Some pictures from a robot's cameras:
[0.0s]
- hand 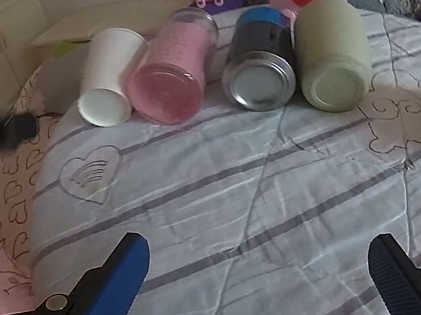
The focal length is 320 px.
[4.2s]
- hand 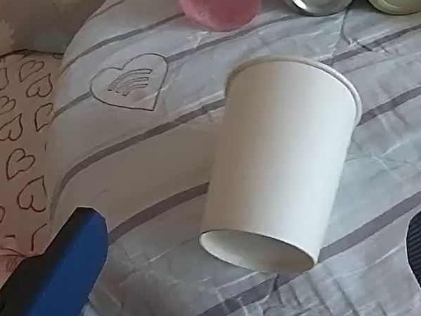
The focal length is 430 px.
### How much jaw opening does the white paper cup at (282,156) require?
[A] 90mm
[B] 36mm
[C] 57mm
C

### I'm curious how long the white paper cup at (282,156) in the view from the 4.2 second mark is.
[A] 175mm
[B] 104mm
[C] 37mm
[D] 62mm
B

